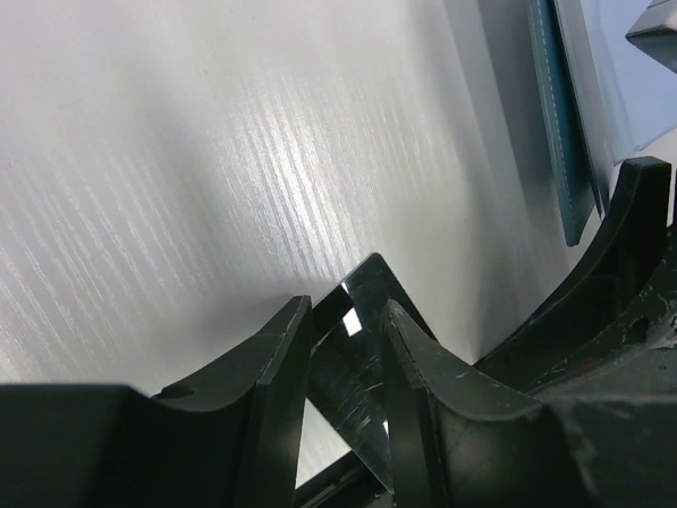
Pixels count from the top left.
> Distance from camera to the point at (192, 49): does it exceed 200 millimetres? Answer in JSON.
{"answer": false}
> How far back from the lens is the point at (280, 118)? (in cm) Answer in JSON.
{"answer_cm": 14.1}
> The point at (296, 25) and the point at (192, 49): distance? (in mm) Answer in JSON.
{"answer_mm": 35}
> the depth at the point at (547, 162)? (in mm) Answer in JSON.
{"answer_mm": 200}
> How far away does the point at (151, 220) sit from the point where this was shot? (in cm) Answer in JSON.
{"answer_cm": 12.7}
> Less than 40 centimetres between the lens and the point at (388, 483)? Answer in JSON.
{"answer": true}
